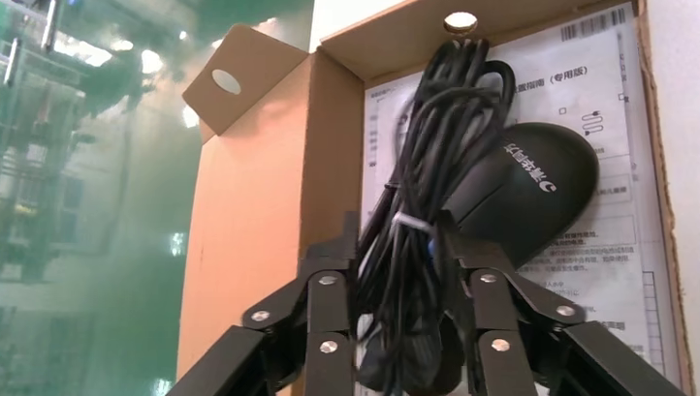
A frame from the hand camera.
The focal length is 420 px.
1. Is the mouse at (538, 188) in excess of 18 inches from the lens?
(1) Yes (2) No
2
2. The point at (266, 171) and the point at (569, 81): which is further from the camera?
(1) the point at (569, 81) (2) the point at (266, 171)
2
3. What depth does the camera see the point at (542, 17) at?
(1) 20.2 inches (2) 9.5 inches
2
